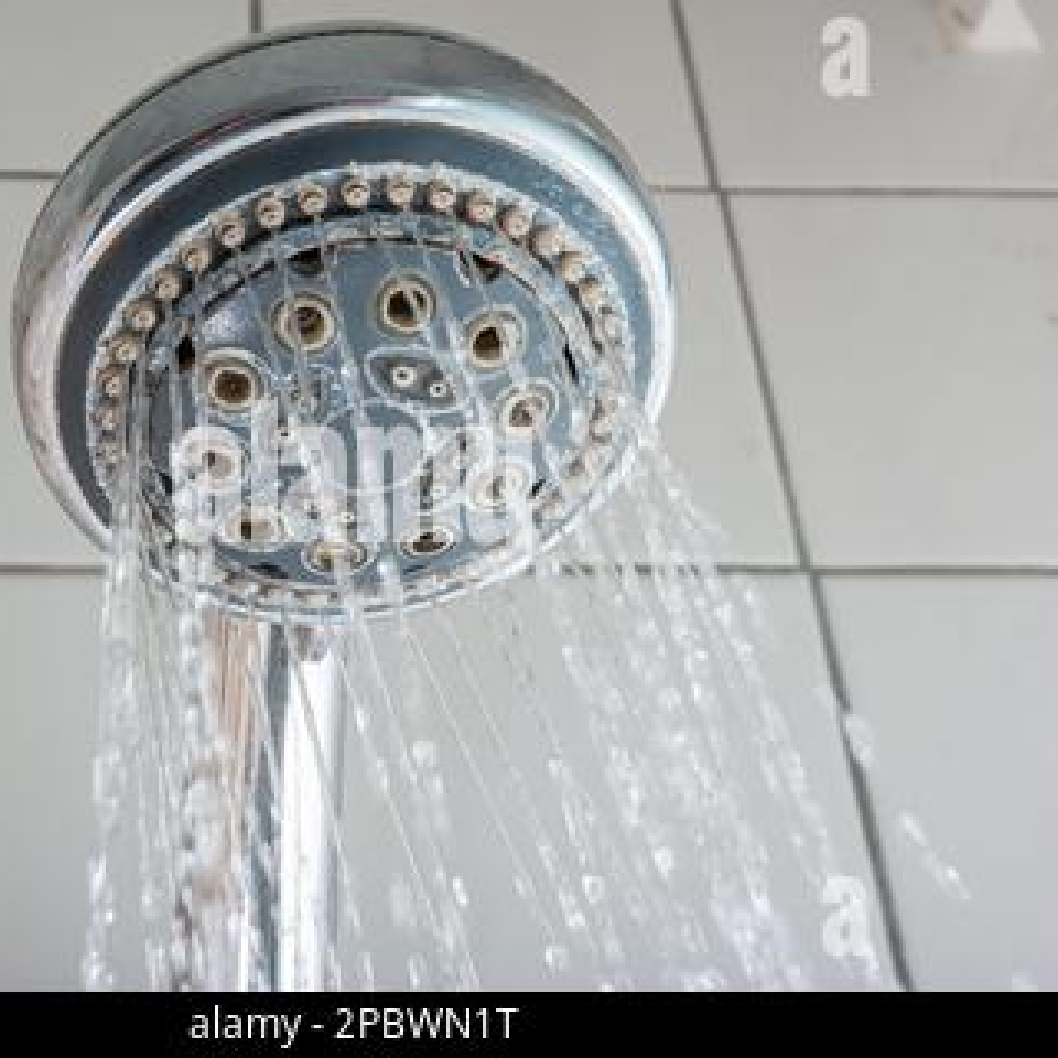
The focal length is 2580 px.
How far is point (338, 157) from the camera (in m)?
0.39
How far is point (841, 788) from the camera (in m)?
0.57
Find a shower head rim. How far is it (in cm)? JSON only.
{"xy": [411, 104], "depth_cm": 38.8}
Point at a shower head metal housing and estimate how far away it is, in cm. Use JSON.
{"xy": [345, 315], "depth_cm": 39.7}
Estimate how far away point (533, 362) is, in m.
0.40
